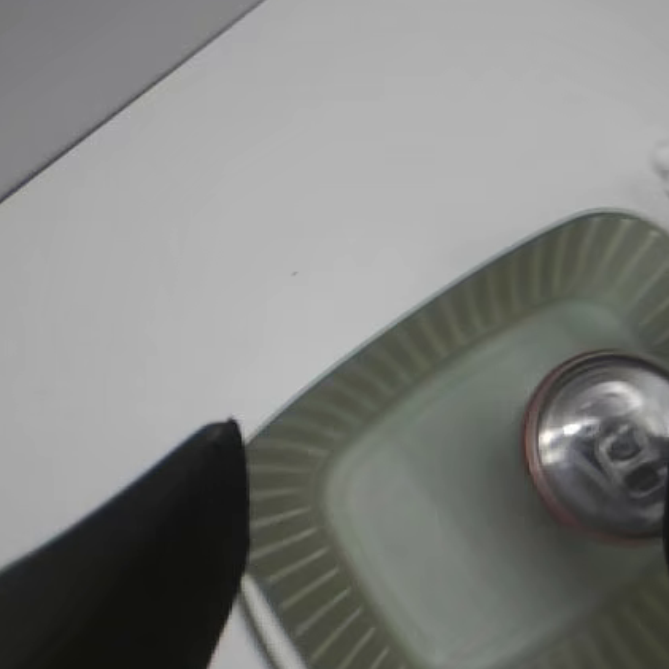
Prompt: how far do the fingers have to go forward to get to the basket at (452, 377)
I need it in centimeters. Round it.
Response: 22 centimeters

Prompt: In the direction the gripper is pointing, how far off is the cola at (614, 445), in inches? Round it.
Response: 6 inches

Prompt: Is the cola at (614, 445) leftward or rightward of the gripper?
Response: right

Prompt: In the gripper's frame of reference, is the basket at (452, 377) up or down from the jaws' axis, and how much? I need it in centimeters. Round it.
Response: 10 centimeters down

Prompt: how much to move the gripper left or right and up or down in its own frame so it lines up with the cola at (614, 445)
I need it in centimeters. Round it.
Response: 6 centimeters right and 8 centimeters down

